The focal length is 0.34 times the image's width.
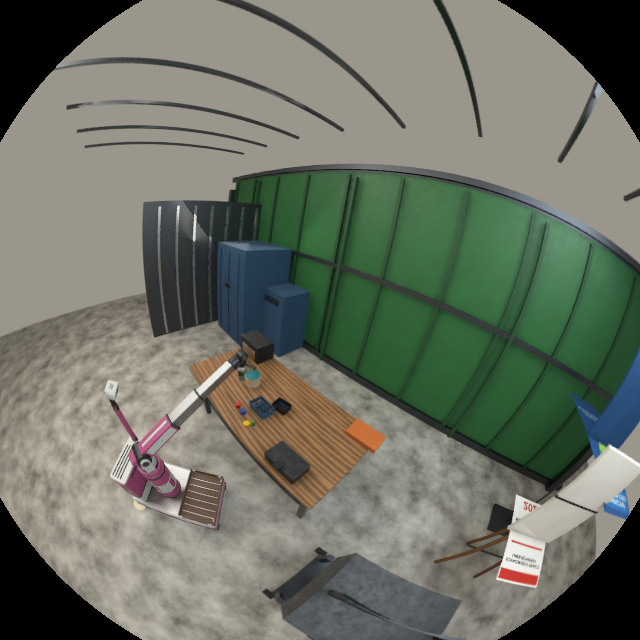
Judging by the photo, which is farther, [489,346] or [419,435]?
[419,435]

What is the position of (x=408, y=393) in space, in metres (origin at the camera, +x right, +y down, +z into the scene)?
(1.351, 1.122, 3.055)

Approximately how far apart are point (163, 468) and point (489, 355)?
347.4cm

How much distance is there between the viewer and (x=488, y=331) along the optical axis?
2.12 m

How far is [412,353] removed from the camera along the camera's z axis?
2894mm

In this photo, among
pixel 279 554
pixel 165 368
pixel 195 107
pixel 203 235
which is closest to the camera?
pixel 279 554

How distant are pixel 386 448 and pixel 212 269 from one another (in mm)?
4404

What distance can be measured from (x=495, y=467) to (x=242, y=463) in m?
3.50

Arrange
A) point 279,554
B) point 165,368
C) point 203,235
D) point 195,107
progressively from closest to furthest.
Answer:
point 279,554 → point 195,107 → point 165,368 → point 203,235

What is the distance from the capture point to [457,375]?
2493mm

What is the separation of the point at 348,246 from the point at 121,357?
4411mm

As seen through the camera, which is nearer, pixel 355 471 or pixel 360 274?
pixel 355 471

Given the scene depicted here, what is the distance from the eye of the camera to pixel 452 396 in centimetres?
258.1

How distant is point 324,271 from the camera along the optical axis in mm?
3600

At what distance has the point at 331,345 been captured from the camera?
12.733 feet

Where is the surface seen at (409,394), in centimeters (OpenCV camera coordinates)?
(136.6, 113.7, 304.7)

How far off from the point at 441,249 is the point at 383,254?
0.81 meters

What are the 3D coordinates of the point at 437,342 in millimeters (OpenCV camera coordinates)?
(1548, 297, 2615)

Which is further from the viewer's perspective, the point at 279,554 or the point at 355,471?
the point at 355,471

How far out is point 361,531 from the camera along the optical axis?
55.80 inches

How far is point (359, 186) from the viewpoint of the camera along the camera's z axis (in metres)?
2.78

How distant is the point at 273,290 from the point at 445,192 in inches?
116.59

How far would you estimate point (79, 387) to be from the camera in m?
1.87
